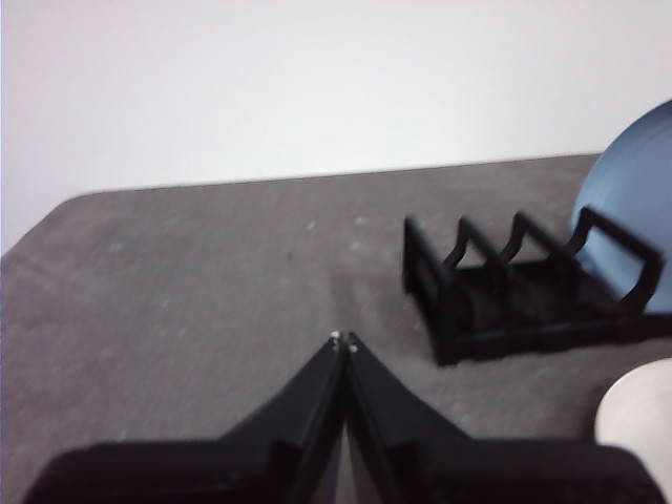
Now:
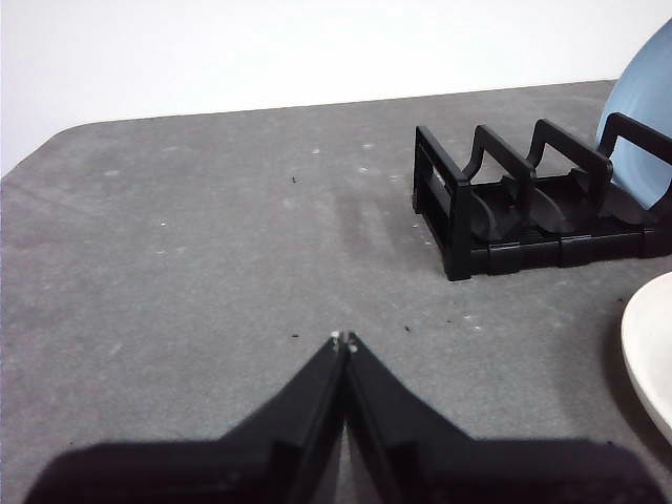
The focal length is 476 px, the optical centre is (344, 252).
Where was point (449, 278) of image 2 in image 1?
[439, 363]
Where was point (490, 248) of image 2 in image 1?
[475, 335]
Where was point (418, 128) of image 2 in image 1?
[407, 220]
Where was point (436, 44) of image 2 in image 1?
[424, 122]
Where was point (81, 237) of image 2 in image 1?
[86, 317]
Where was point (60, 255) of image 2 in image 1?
[66, 336]
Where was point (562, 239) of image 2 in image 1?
[542, 327]
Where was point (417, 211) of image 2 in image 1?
[407, 292]
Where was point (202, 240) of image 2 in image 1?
[203, 321]
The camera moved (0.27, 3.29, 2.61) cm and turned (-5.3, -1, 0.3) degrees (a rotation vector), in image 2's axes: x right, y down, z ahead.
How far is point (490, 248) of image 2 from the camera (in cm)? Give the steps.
Same point in image 1: (475, 335)
Lens distortion: small
Without the rotation = (475, 335) rotated by (5.3, 1, -0.3) degrees = (483, 290)
Shift in y = 290 - 248 = 42 px
Pixels from centre = 290 - 252 = 38 px
Depth = (focal length × move down - pixels from centre × move ahead) / shift = (476 × 3.29 - 38 × 2.61) / 42 = (1566.04 - 99.18) / 42 = 1466.86 / 42 = 34.9 cm
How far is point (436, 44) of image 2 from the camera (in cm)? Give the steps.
Same point in image 1: (424, 122)
Lens distortion: small
Without the rotation = (424, 122) rotated by (5.3, 1, -0.3) degrees = (434, 72)
Shift in y = 72 - 44 = 28 px
Pixels from centre = 72 - 252 = -180 px
Depth = (focal length × move down - pixels from centre × move ahead) / shift = (476 × 3.29 - (-180) × 2.61) / 28 = (1566.04 - (-469.8)) / 28 = 2035.84 / 28 = 72.7 cm
